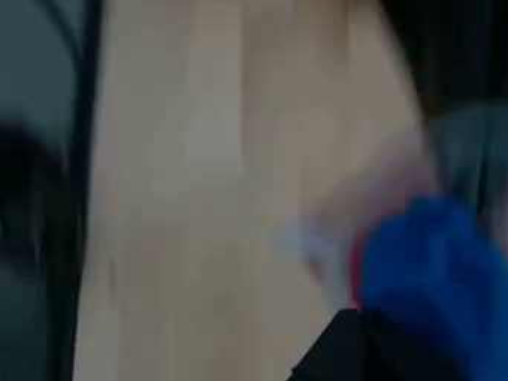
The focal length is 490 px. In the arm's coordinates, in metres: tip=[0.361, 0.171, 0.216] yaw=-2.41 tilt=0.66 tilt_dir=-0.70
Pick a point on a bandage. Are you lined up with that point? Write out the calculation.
Bandage: at (459, 293)
Spot straight below the gripper: (365, 373)
Error right in the picture ≈ 0.022 m
Error up in the picture ≈ 0.007 m
Picture right, in the arm's axes = (cos(yaw), sin(yaw)) = (cos(-2.41), sin(-2.41)) = (-0.744, -0.668)
Picture up, in the arm's axes = (-sin(yaw), cos(yaw)) = (0.668, -0.744)
Move = error right × picture right + error up × picture up = 0.022 × (-0.744, -0.668) + 0.007 × (0.668, -0.744) = (-0.012, -0.020) m
Goal = tip + move = (0.361, 0.171) + (-0.012, -0.020) = (0.349, 0.151) m
Length of the move = √((-0.012)² + (-0.020)²) = 0.023 m
Lined up (within 0.02 m)? 0.023 ≥ 0.02, so no
